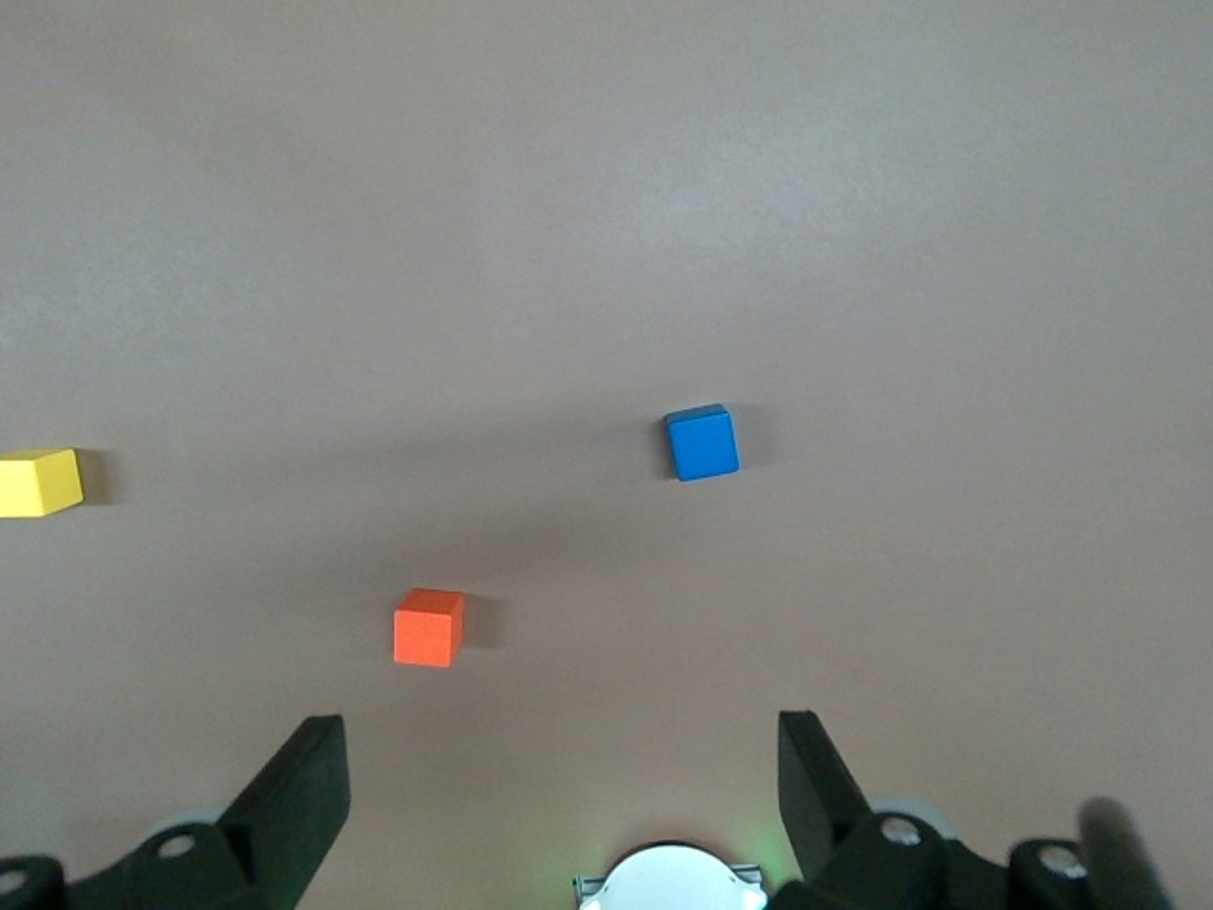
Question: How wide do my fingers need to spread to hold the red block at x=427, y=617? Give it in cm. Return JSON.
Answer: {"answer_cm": 5.8}

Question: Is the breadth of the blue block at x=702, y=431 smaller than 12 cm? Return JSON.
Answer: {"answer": true}

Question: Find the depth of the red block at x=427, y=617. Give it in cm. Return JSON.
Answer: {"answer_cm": 62.6}

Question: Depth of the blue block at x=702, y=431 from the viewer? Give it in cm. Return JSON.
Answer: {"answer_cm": 58.1}

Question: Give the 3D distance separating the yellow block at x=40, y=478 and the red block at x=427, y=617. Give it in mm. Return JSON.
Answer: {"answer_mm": 345}

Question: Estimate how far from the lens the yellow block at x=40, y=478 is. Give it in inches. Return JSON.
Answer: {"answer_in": 24.1}

